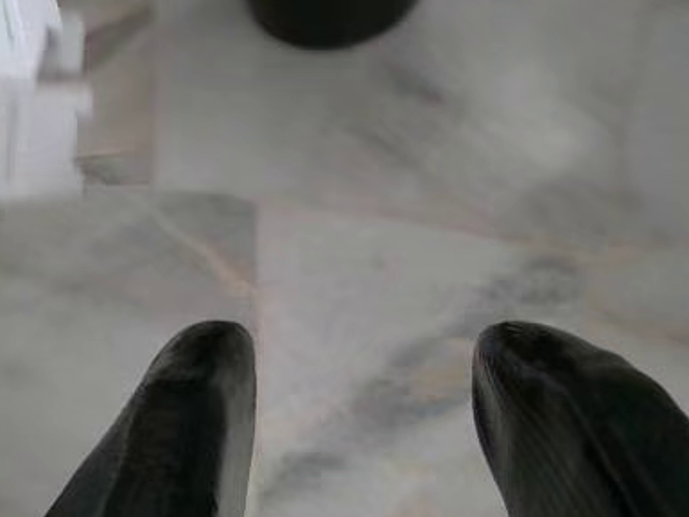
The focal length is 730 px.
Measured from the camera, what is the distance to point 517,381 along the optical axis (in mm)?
86

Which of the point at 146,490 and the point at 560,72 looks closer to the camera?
the point at 146,490

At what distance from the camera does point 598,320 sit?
775mm

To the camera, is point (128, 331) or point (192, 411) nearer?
point (192, 411)

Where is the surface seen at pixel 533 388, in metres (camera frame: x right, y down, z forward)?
(0.020, 0.014, 0.082)

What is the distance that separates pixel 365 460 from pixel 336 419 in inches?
1.99

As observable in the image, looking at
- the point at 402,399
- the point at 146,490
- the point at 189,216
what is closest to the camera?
the point at 146,490

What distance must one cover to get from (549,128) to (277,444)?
47.8 centimetres

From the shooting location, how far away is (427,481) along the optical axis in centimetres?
69.8

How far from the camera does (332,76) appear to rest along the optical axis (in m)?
0.921

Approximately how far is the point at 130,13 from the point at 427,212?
19.81 inches

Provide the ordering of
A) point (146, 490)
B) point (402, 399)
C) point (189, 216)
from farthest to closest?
point (189, 216), point (402, 399), point (146, 490)

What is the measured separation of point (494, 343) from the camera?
96 millimetres

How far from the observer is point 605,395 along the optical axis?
73 millimetres

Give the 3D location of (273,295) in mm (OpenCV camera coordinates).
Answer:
(-82, 40, 803)

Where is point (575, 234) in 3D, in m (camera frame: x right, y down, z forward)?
(0.246, -0.026, 0.822)

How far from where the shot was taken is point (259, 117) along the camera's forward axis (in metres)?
0.904

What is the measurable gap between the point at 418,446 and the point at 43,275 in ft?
1.579

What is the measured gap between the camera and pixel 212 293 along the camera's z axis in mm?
809

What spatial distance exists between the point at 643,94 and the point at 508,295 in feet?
1.000

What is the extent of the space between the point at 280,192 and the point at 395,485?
360 mm

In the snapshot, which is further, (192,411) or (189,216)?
(189,216)

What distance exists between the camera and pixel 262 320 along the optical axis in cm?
79.0
